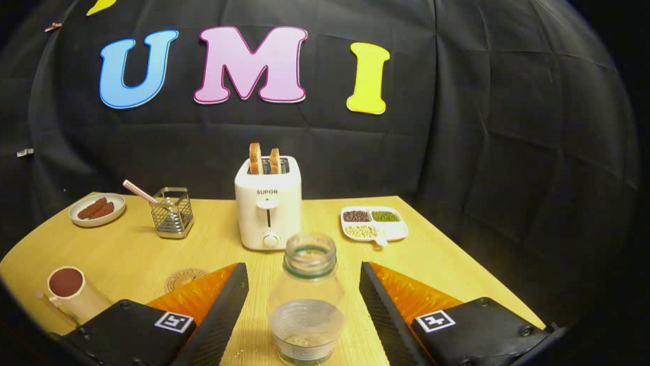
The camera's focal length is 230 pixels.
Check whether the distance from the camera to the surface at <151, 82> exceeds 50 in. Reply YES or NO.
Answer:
NO
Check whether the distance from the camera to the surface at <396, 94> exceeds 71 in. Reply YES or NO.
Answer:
NO
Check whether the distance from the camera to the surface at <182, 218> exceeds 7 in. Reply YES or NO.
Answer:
YES
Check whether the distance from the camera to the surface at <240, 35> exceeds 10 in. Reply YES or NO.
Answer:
YES
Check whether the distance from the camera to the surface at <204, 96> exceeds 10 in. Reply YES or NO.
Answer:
YES
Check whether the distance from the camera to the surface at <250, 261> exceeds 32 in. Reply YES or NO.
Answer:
NO
